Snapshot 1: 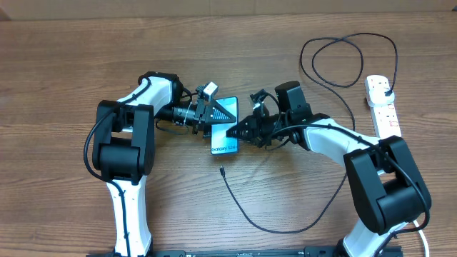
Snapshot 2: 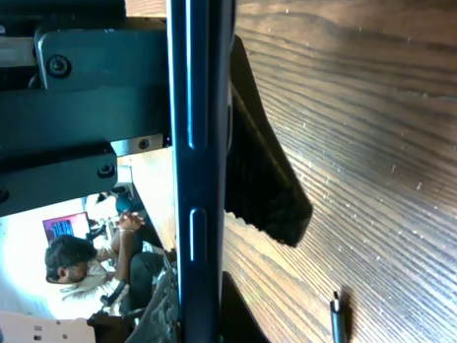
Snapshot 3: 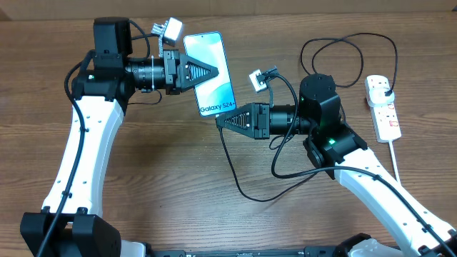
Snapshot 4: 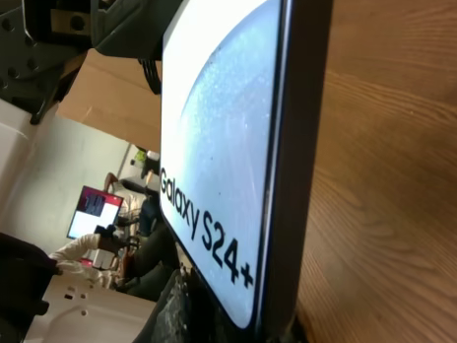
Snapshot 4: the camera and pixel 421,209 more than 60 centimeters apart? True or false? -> false
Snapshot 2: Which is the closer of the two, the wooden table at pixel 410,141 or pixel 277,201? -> pixel 277,201
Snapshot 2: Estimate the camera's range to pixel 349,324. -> 18.1 centimeters
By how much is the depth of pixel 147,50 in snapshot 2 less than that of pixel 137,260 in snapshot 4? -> 194.0 centimeters
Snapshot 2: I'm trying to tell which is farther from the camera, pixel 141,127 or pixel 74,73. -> pixel 141,127
